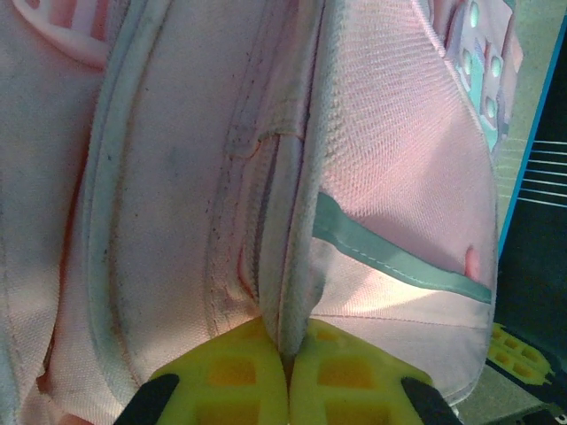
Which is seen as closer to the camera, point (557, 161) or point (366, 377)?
point (366, 377)

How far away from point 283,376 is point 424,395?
2.4cm

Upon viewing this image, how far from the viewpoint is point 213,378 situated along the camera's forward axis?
6.3 centimetres

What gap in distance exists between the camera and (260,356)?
0.230ft

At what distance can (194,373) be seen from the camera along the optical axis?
6.4 centimetres

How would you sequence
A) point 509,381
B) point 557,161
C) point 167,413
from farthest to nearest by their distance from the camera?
point 557,161
point 509,381
point 167,413

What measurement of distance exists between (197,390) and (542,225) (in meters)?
0.763

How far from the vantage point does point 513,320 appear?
2.150 ft

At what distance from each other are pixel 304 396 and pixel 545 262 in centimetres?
75.0

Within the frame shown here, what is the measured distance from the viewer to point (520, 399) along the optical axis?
0.677 feet

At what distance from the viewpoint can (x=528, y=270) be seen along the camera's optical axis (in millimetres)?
646

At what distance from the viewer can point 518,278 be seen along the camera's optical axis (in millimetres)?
656

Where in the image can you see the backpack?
[177, 221]

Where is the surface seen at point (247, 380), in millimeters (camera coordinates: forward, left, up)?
(64, 7, -31)

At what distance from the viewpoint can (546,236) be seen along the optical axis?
24.86 inches

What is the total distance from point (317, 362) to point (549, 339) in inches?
29.53

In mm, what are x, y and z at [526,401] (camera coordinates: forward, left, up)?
(204, -146, -114)

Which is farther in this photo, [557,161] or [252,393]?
[557,161]
